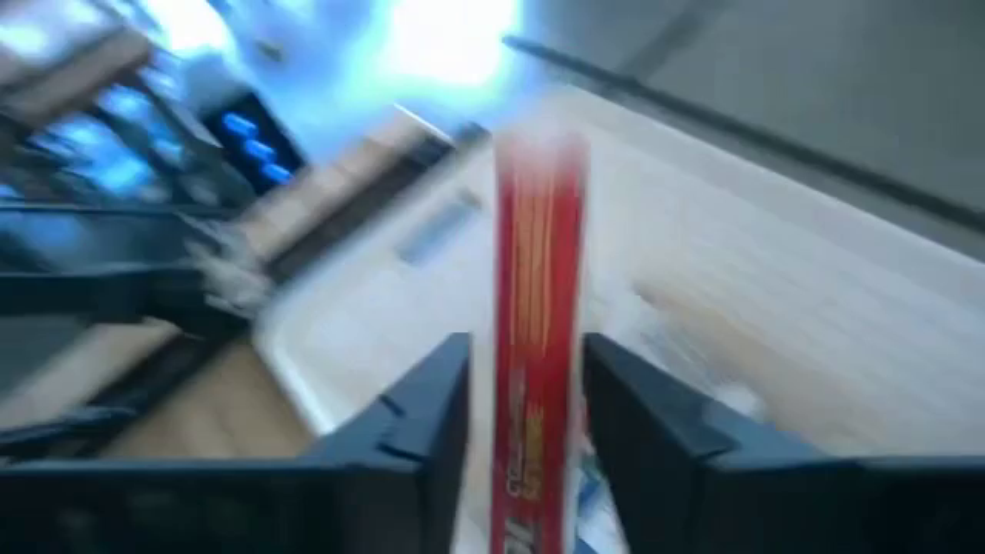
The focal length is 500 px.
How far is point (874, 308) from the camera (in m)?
0.31
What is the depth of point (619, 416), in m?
0.08
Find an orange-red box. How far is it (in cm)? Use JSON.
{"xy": [539, 325], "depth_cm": 9.1}
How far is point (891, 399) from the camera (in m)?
0.34
